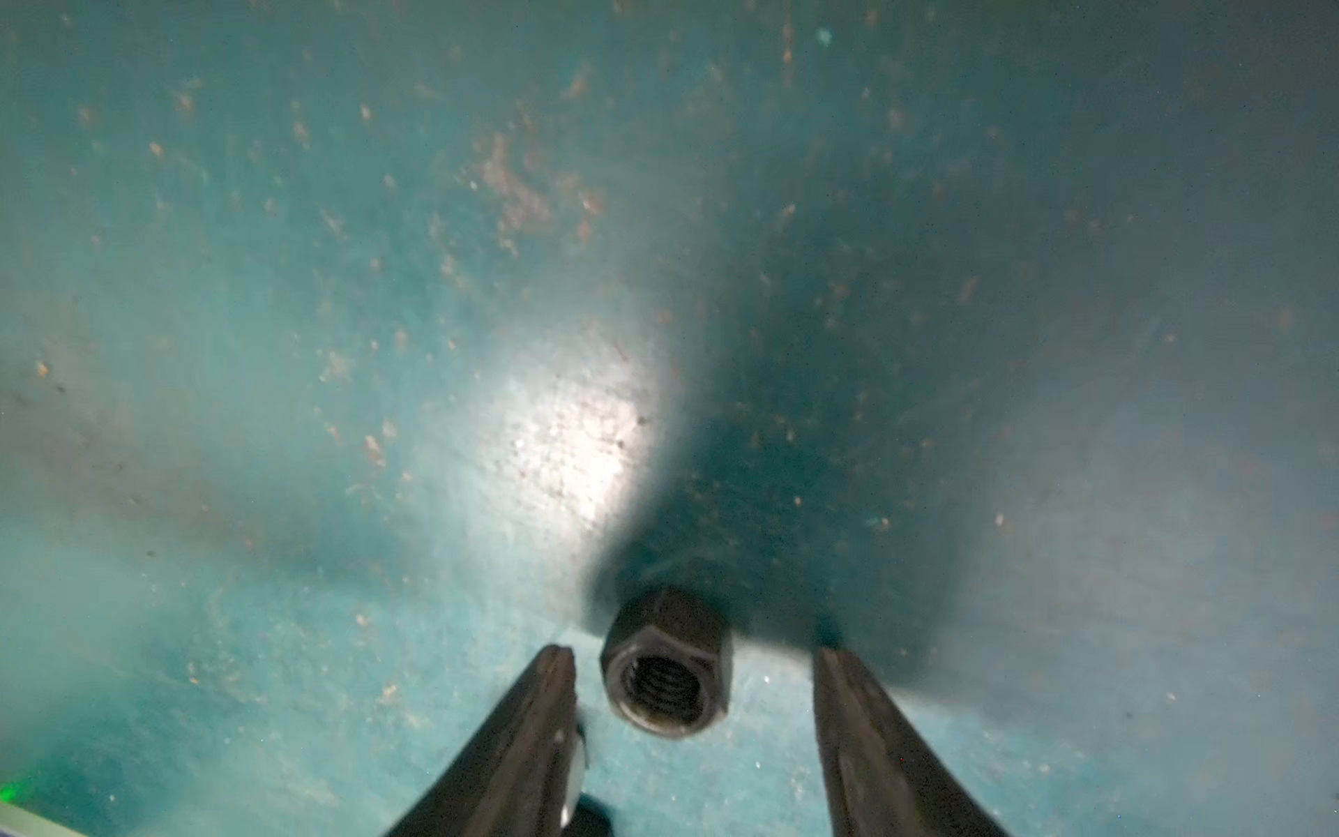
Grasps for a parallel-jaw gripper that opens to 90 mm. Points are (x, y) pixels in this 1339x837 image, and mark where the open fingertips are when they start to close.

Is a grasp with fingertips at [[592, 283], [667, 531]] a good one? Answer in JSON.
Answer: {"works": false, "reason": "misses"}

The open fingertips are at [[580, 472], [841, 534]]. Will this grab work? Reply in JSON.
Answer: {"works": false, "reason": "misses"}

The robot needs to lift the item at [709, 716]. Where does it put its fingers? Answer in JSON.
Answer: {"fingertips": [[560, 614], [785, 689]]}

